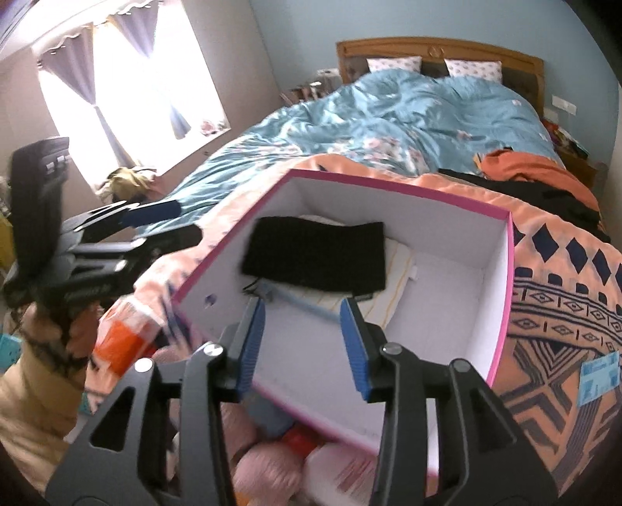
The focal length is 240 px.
Q: From this vantage point, how far off is the pink-rimmed white box seen at column 501, row 311, in cm?
A: 13.0
Q: From end to end, how long is the black knitted cloth, in cm?
A: 17.1
Q: Tell me the distance from the camera to the orange packet. I need it in cm.
A: 26.2
Q: Depth reading at the white striped cloth, in cm?
A: 26.8
